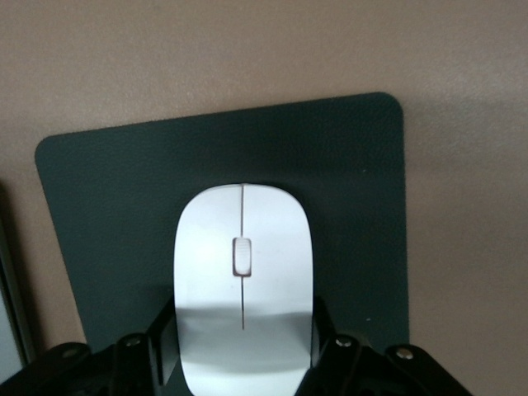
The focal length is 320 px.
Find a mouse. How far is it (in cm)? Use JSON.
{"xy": [244, 261], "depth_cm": 12.5}
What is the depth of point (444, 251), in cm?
15.1
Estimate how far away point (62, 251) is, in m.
0.150
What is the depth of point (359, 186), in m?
0.143
